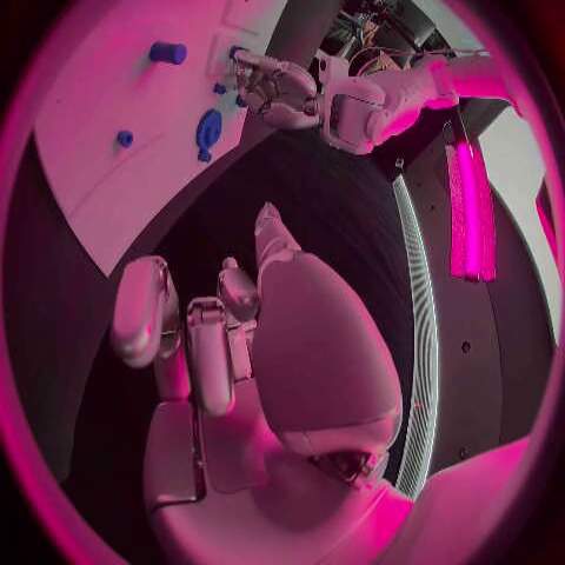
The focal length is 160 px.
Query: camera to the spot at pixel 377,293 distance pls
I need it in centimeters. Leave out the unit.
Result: 102.7
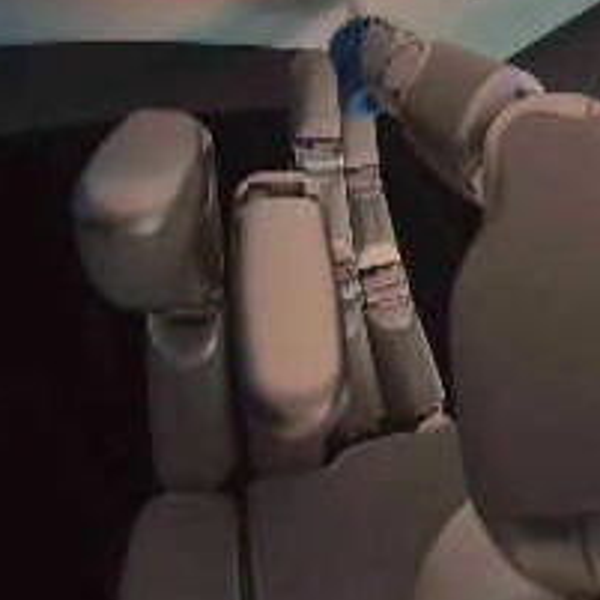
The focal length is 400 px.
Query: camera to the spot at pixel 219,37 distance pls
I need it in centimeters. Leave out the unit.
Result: 13.9
